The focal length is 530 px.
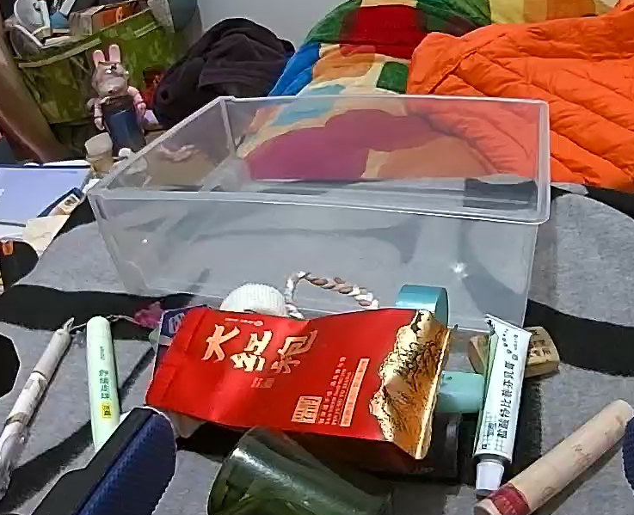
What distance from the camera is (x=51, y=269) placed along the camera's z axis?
37.8cm

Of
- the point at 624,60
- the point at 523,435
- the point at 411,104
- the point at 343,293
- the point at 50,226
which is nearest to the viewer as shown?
the point at 523,435

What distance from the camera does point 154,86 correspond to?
54.21 inches

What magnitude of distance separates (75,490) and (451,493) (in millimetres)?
152

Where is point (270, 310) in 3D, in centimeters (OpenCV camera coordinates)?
(-2.2, 2.5, 25.2)

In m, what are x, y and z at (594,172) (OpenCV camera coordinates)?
(0.283, -0.090, 0.488)

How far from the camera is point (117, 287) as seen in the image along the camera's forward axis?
347 mm

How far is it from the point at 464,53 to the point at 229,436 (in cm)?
61.3

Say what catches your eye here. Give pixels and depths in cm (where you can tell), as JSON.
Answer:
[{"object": "tan tube", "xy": [555, 462], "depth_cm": 17.4}, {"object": "green bottle", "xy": [305, 513], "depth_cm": 14.9}, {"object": "clear plastic bin", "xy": [323, 221]}, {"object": "red foil packet", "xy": [314, 376], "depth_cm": 19.3}, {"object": "white ointment tube", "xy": [499, 401], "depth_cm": 19.8}]

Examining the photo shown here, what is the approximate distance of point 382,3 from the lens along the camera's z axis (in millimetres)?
922

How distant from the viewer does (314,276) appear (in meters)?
0.274

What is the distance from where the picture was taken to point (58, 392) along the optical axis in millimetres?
271

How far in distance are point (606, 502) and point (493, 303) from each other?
112mm

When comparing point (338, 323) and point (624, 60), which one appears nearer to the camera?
point (338, 323)

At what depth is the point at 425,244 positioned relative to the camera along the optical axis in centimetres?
24.0

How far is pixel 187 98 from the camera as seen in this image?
110.7 centimetres

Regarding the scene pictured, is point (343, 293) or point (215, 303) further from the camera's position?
point (215, 303)

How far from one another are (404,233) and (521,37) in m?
0.538
